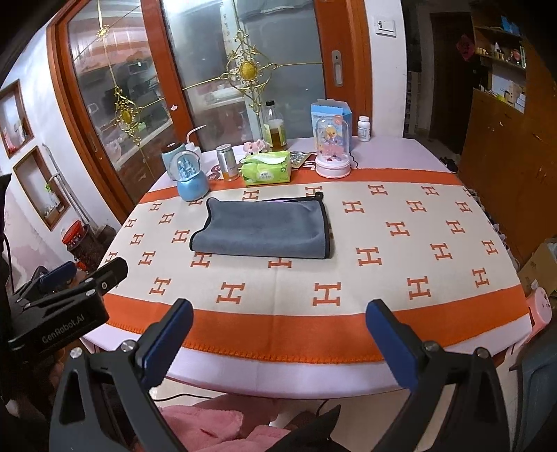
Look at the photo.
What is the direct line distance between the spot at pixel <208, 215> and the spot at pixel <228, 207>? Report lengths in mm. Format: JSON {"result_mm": 63}
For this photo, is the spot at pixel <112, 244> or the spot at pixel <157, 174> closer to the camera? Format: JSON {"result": "spot at pixel <112, 244>"}
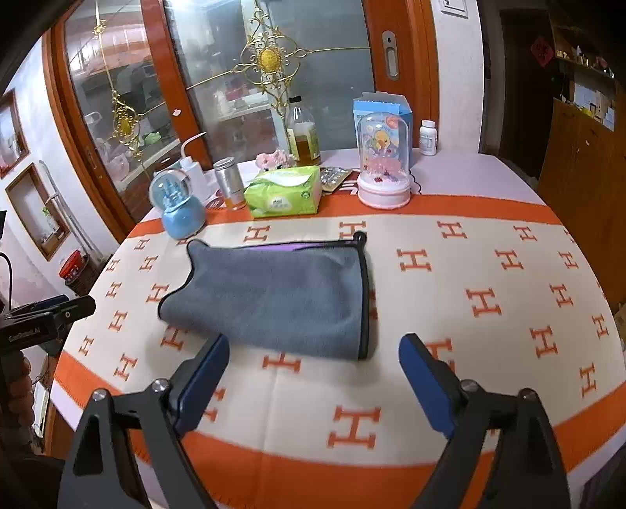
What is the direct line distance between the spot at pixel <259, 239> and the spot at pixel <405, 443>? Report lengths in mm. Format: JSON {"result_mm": 381}
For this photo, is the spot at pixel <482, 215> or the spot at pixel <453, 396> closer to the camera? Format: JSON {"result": "spot at pixel <453, 396>"}
